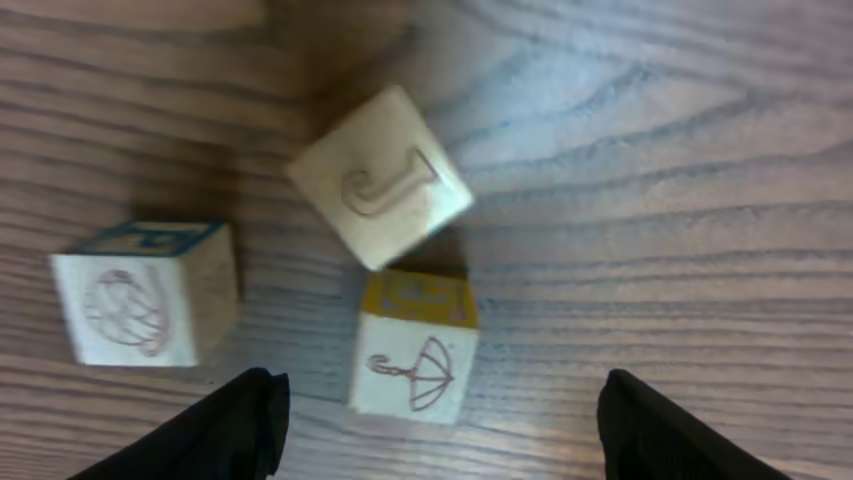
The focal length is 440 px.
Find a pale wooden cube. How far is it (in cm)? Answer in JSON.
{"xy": [147, 279], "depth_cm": 10.0}
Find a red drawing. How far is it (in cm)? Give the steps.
Position in the image: (125, 306)
Endpoints: (87, 317), (166, 309)
Size in the image = √((166 - 87)² + (317 - 309)²) = 79 px
Real size ≈ 2.0 cm
Distance = focal length × real size / size in the image = 440 × 2.0 / 79 = 11.1 cm
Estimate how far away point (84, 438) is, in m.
0.15
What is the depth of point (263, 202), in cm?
12.5
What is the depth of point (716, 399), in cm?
15.1
